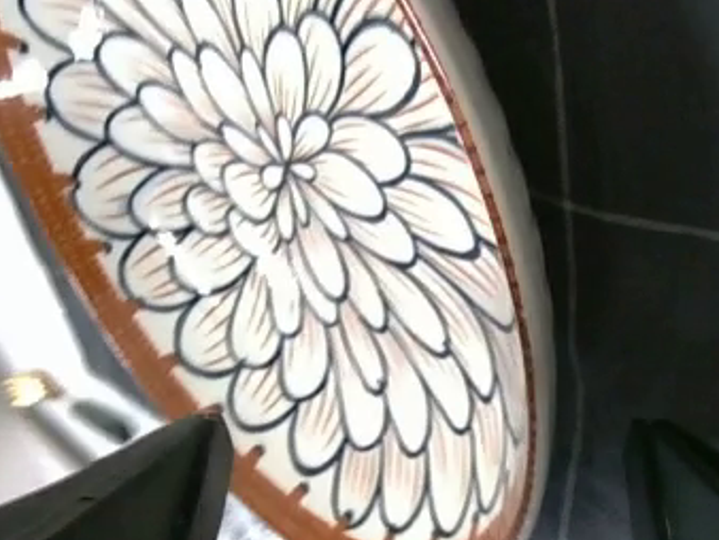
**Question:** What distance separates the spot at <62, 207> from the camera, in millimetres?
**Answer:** 269 millimetres or so.

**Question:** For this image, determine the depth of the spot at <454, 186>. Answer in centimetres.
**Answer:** It's roughly 15.7 centimetres from the lens.

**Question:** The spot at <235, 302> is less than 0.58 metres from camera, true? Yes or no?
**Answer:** Yes

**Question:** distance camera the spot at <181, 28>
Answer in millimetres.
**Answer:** Around 211 millimetres.

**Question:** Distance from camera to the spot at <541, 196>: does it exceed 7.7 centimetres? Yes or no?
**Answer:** Yes

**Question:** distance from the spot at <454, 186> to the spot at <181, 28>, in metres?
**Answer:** Best guess: 0.091 metres.

